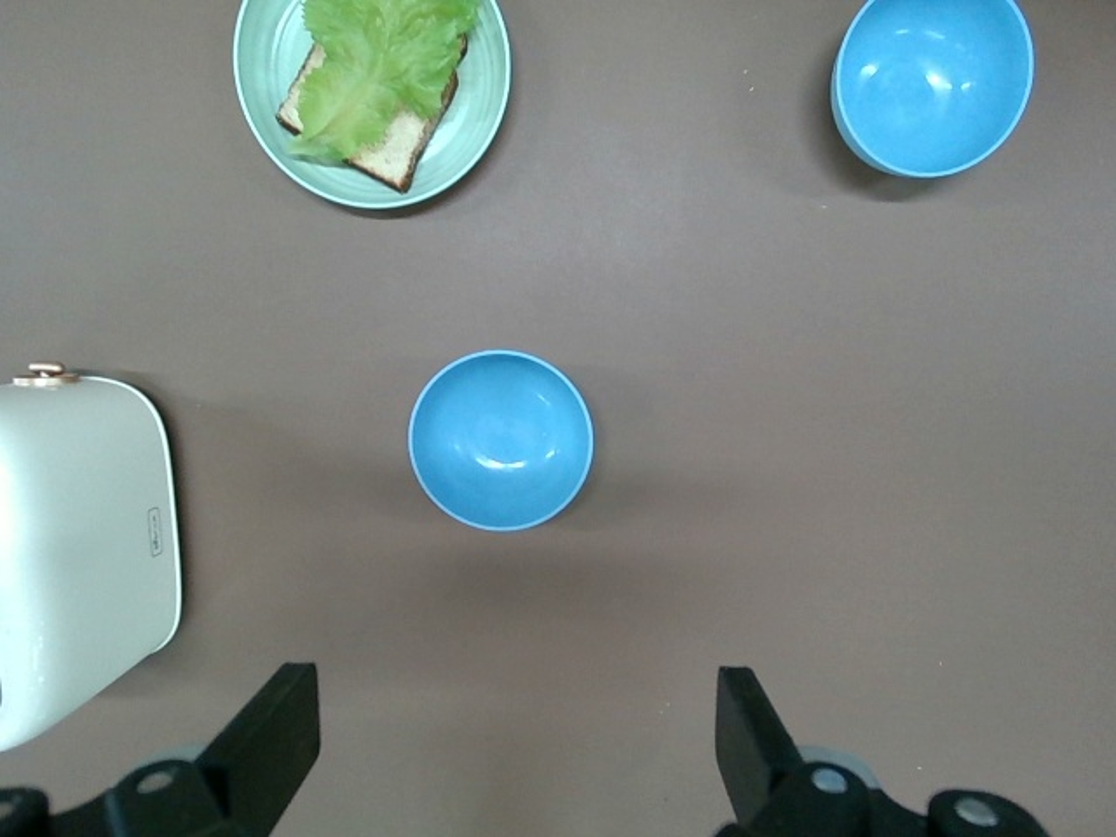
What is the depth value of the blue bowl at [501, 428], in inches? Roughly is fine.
About 21 inches.
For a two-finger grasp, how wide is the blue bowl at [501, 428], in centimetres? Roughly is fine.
About 14 centimetres.
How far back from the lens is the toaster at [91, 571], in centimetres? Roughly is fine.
About 44 centimetres.
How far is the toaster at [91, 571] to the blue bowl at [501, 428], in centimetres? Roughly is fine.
About 30 centimetres.
